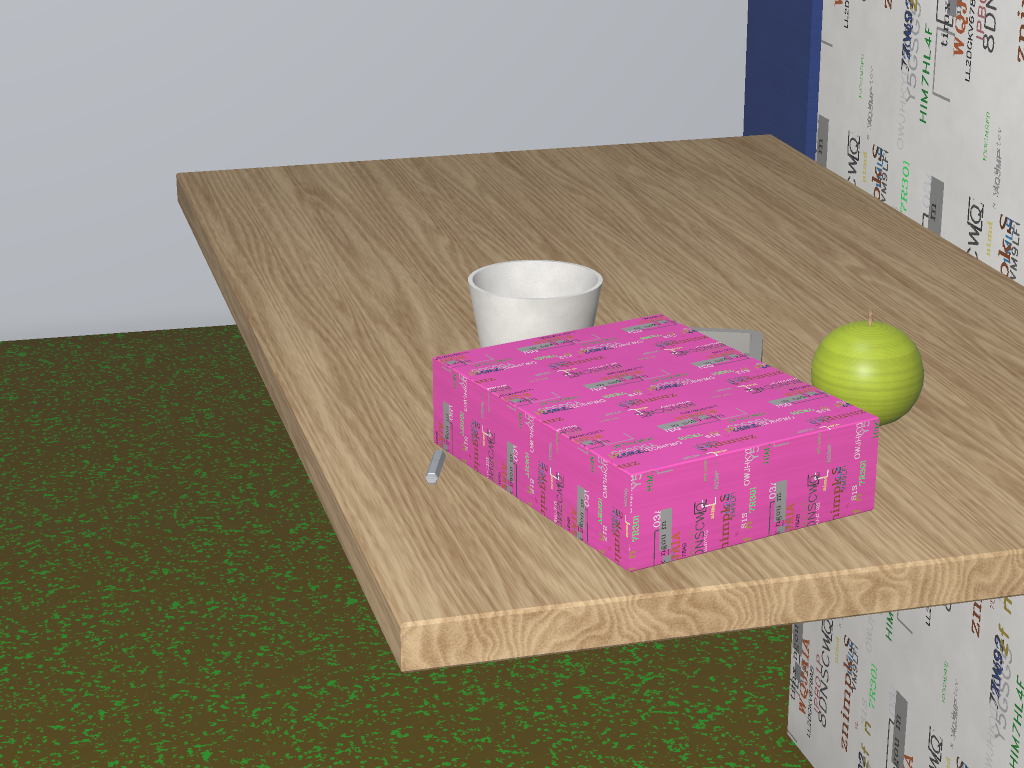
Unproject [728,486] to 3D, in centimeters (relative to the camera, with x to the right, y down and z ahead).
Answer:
(12.3, 5.8, 121.8)

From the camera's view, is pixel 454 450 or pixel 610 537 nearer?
pixel 610 537

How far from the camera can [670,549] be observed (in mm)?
1209

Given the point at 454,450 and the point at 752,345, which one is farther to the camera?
the point at 752,345

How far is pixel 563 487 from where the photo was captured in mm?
1247

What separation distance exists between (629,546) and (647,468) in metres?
0.04

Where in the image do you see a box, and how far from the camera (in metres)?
(654, 438), 1.230 metres

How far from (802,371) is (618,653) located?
46.96 inches

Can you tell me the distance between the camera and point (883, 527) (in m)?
1.26

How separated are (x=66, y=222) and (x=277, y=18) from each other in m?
0.51

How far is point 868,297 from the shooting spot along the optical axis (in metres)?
1.68

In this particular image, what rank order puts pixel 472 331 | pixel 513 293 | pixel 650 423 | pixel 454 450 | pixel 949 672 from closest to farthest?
pixel 650 423 → pixel 454 450 → pixel 513 293 → pixel 472 331 → pixel 949 672

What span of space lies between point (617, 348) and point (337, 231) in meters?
0.54

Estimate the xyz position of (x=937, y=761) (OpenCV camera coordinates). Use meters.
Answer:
(0.413, 0.366, 2.077)

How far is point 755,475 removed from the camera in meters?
1.23

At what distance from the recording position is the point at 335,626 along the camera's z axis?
2.73 metres

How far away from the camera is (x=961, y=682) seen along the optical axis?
6.592 ft

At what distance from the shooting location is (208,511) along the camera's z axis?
307.4 cm
